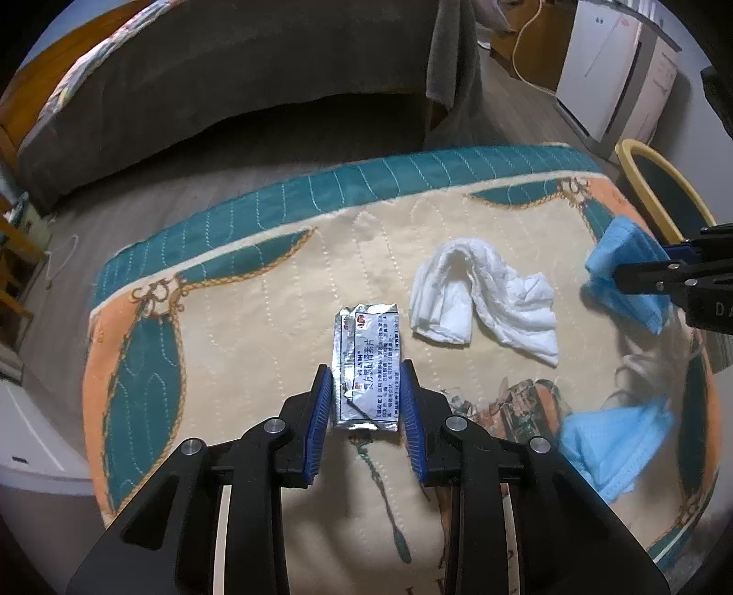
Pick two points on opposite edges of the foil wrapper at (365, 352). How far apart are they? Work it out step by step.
Physical span ≈ 5.6 cm
Edges: (365, 428), (366, 305)
Span in the image = sqrt((366 - 365)^2 + (428 - 305)^2) = 123 px
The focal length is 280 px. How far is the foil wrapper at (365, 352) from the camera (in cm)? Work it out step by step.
Depth = focal length * physical span / span in the image = 280 * 5.6 / 123 = 12.7 cm
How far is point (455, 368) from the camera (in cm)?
13.3
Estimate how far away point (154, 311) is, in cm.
14.6
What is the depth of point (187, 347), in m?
0.139
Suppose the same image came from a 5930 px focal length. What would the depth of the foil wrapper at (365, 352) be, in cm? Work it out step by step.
Depth = focal length * physical span / span in the image = 5930 * 5.6 / 123 = 270.0 cm
